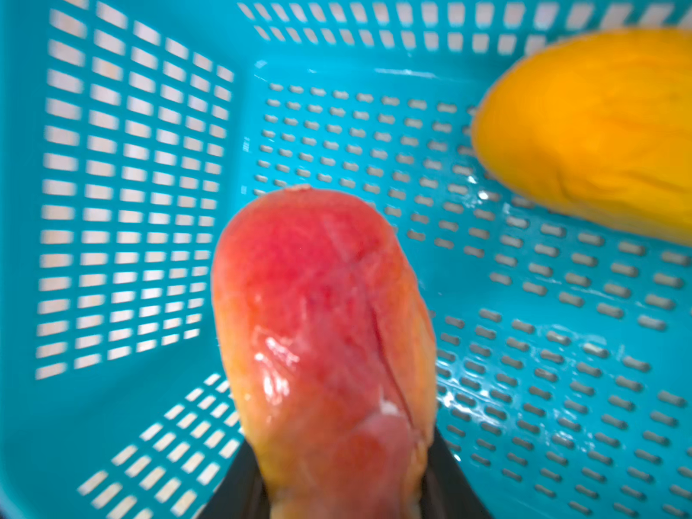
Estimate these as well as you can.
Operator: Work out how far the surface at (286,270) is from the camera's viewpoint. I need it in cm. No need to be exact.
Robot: I'd say 7 centimetres.
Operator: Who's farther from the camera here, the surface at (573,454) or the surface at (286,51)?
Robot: The surface at (286,51) is further away.
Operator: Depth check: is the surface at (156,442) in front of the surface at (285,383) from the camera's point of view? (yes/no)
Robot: No.
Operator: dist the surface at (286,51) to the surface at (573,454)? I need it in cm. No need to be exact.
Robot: Roughly 25 centimetres in a straight line.
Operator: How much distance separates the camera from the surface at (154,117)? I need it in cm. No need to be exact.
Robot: 16 centimetres or so.
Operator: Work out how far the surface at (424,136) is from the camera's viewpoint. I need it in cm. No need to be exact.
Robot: That's 15 centimetres.
